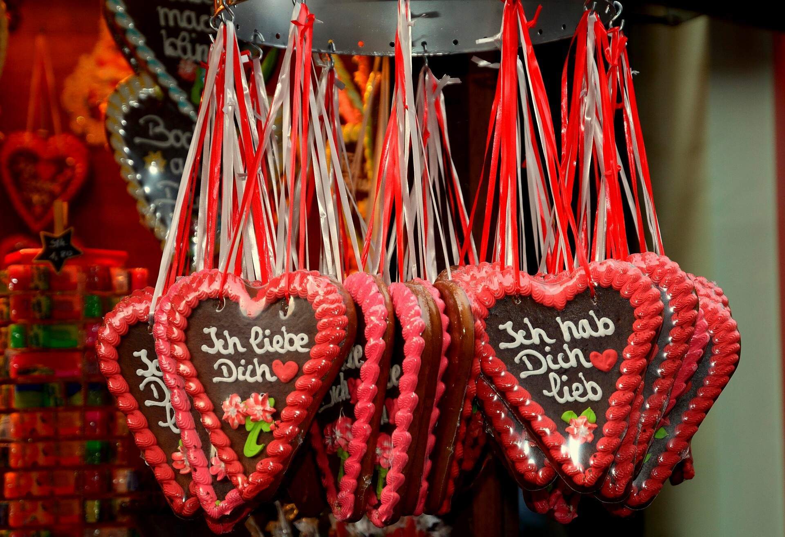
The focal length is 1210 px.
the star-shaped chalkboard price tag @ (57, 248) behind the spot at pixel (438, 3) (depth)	23 cm
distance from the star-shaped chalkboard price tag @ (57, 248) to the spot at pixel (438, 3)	50 cm
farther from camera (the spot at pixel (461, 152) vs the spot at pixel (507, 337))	The spot at pixel (461, 152)
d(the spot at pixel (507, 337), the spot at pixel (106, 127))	64 cm
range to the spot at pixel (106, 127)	134 cm
